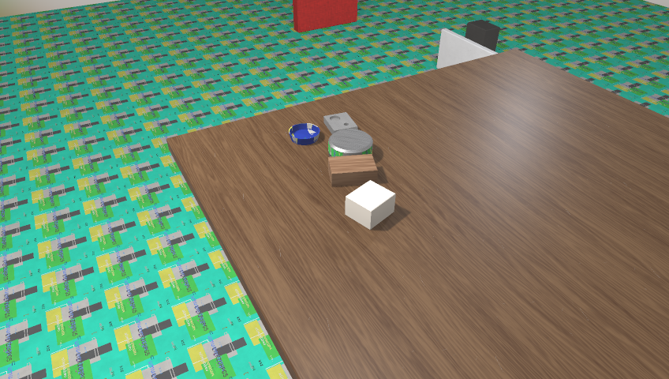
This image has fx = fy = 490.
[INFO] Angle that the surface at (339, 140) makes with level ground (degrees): 0 degrees
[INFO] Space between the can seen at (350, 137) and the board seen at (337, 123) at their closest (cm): 2.8 cm
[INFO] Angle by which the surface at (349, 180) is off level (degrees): 90 degrees
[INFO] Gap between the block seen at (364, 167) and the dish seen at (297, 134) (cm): 9.2 cm
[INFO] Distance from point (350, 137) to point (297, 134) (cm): 12.6 cm
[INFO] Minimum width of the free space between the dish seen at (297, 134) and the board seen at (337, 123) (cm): 2.6 cm
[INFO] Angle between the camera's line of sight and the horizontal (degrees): 38 degrees
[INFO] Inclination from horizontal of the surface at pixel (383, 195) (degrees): 1 degree
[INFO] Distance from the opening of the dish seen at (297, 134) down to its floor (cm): 1.3 cm
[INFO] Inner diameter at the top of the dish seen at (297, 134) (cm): 5.9 cm
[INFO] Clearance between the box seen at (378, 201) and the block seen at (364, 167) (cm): 3.9 cm
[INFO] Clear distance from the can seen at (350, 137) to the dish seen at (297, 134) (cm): 3.6 cm
